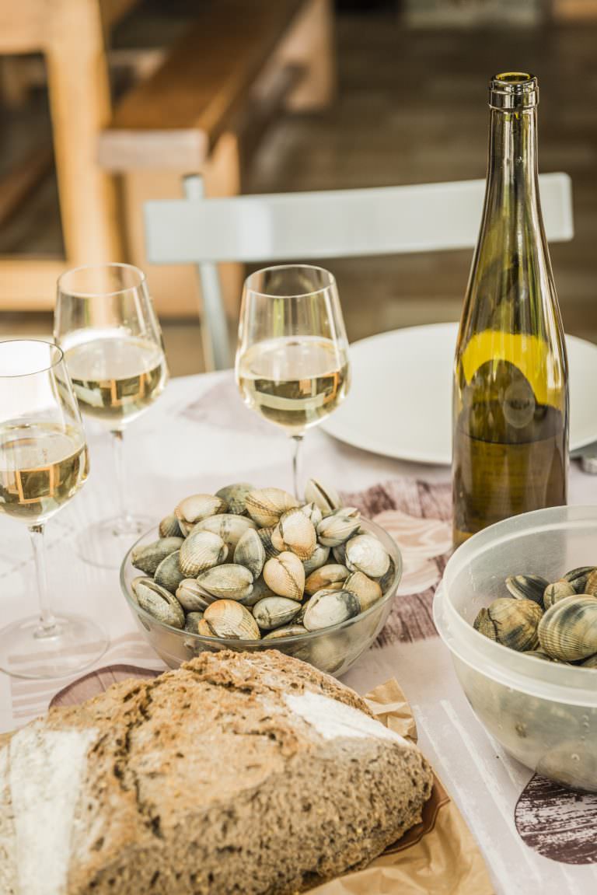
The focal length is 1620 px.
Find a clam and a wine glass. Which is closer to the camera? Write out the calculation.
Clam: pixel (511, 622), depth ≈ 92.7 cm
Wine glass: pixel (110, 374), depth ≈ 120.9 cm
Depths: 92.7 < 120.9
Closer to the camera: clam
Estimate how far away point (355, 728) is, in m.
0.873
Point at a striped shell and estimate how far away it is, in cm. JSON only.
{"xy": [231, 620], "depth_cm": 96.0}
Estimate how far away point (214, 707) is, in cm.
87.8
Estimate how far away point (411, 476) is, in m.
1.291
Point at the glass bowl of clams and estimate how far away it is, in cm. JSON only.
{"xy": [263, 576], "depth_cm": 98.5}
